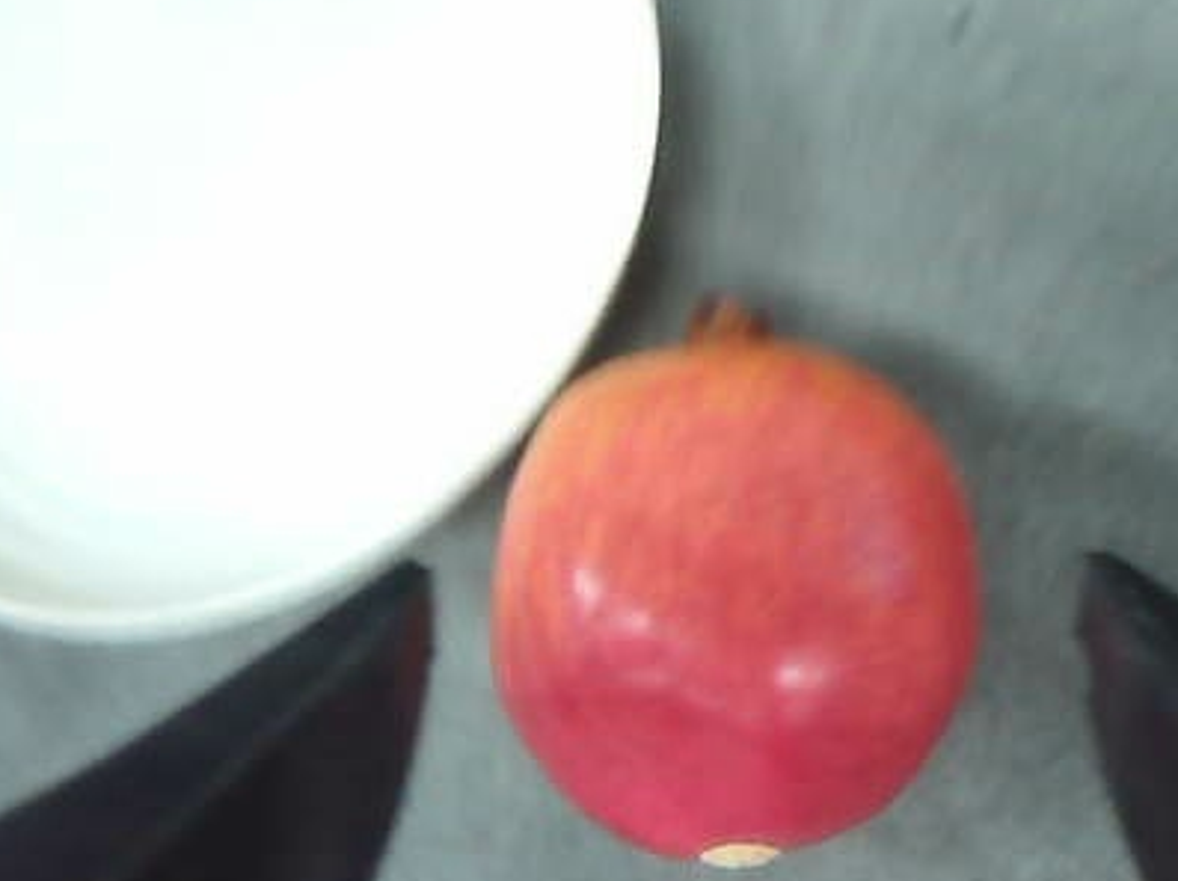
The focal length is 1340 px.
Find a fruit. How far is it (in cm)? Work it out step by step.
Position in the image: (737, 618)
Opposite edges: (615, 828), (848, 364)
Span in pixels = √((848 − 615)² + (828 − 364)²) = 519 px
Physical span ≈ 7.6 cm
Distance = focal length × physical span ÷ span in pixels = 1340 × 7.6 ÷ 519 = 19.6 cm
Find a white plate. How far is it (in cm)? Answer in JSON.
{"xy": [224, 152], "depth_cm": 30.8}
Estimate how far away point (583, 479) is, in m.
0.19
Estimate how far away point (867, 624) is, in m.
0.18
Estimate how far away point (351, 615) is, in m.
0.11
